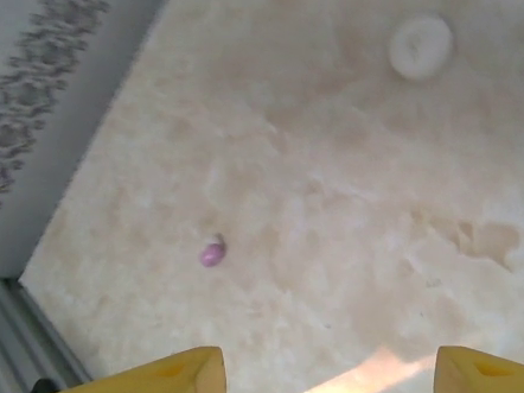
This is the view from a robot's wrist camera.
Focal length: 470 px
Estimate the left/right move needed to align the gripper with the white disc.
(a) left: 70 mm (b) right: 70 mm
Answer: b
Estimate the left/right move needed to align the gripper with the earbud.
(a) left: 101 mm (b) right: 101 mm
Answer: a
